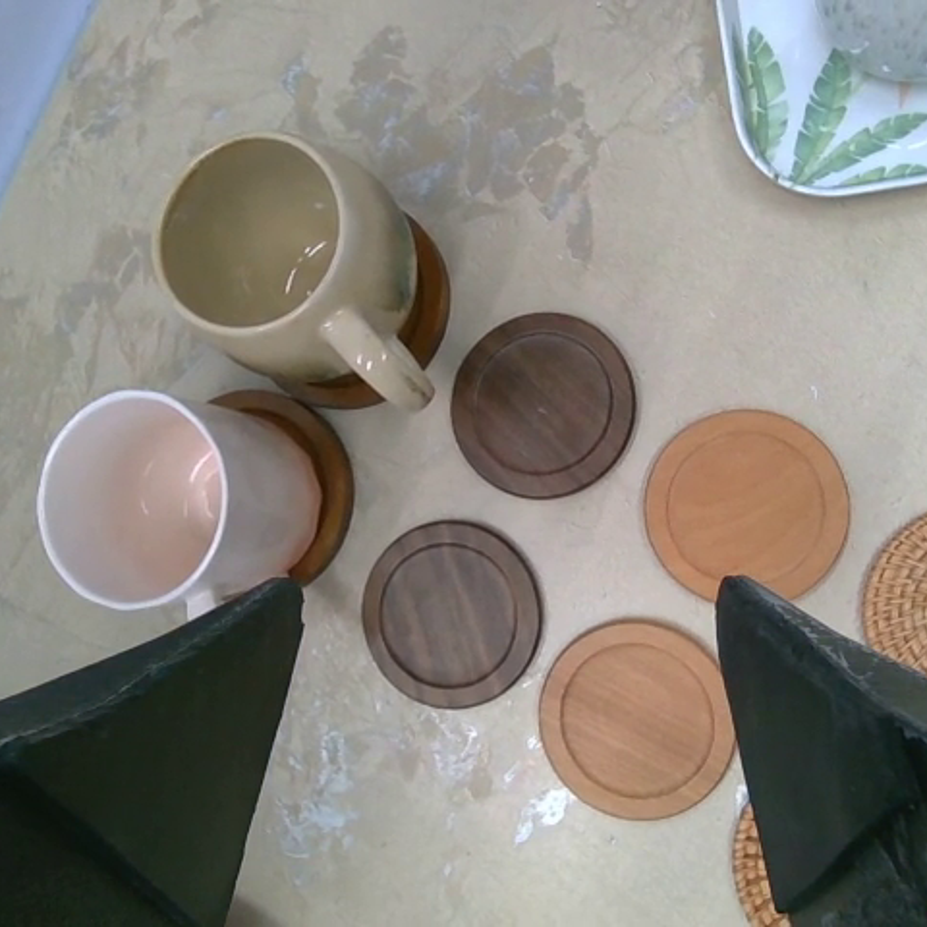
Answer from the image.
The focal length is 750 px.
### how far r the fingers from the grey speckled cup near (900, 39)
29.6 centimetres.

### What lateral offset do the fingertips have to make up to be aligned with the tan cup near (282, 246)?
Left by 11.5 centimetres.

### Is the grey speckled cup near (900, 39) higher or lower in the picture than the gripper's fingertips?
Higher.

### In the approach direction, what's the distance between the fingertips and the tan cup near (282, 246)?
23.3 centimetres.

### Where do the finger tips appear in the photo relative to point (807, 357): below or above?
Below.

